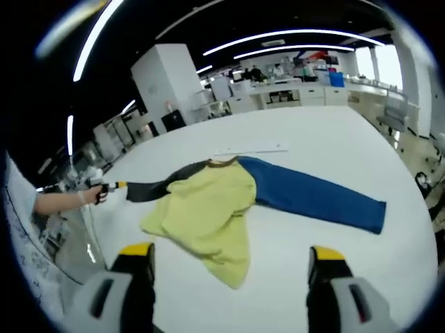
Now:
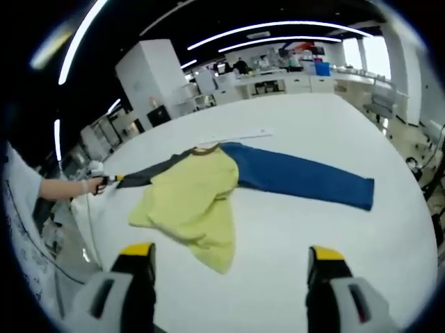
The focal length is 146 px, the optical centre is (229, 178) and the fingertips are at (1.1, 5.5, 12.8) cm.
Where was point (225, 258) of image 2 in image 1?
[239, 274]
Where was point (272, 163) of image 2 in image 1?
[289, 181]
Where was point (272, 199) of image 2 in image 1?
[288, 219]
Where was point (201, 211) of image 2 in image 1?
[217, 227]
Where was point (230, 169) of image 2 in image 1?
[248, 185]
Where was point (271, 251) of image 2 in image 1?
[283, 270]
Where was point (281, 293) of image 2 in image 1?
[288, 308]
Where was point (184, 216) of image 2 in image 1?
[199, 229]
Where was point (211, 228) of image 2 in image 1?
[226, 244]
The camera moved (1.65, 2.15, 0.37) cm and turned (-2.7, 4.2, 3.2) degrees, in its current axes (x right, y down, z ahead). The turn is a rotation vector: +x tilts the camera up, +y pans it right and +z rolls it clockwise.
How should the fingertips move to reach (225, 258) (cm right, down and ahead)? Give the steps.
Same point in image 1: (239, 274)
Lens distortion: too large to triangulate
Depth by eye ≈ 21.1 cm
Right of the camera ≈ -0.7 cm
Down from the camera ≈ 12.8 cm
From the fingertips = (right, down, depth) - fingertips = (-0.7, 12.8, 21.1) - (1.1, 5.5, 12.8) = (-1.8, 7.3, 8.3) cm
Is that point where the fingertips would close? no
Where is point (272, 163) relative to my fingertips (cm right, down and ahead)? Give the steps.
Same point in image 1: (289, 181)
Lens distortion: small
Without the rotation = (289, 181) rotated by (2.7, -4.2, -3.2) degrees = (277, 171)
Shift in y = 171 - 163 = 8 px, too small to triangulate
Depth by eye ≈ 34.7 cm
Right of the camera ≈ 10.4 cm
Down from the camera ≈ -3.8 cm
From the fingertips = (right, down, depth) - fingertips = (10.4, -3.8, 34.7) - (1.1, 5.5, 12.8) = (9.3, -9.3, 21.9) cm
Is that point where the fingertips would close? no
